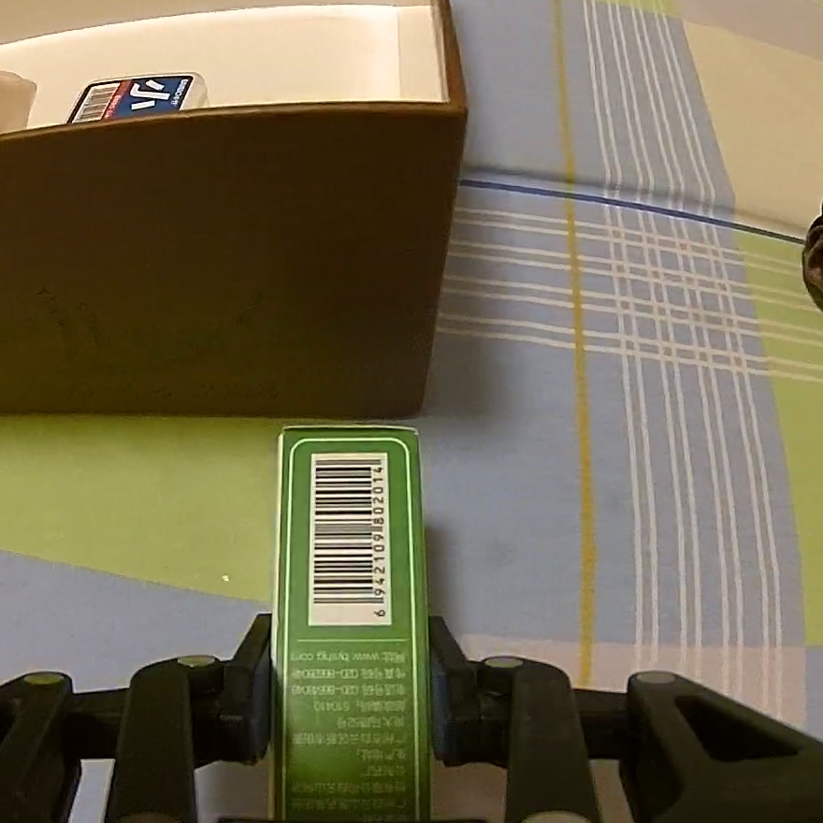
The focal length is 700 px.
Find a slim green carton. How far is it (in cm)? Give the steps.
Pixel: (349, 584)
Edges: (274, 625), (426, 623)
Apparent size = √((426 - 274)² + (625 - 623)²) = 152 px
Physical size ≈ 2.8 cm
Distance = focal length · physical size / apparent size = 700 · 2.8 / 152 = 12.9 cm
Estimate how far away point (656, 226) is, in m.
0.242
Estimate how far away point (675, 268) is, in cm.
23.4
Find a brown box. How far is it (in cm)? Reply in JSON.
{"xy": [239, 255], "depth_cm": 13.9}
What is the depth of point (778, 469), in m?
0.199
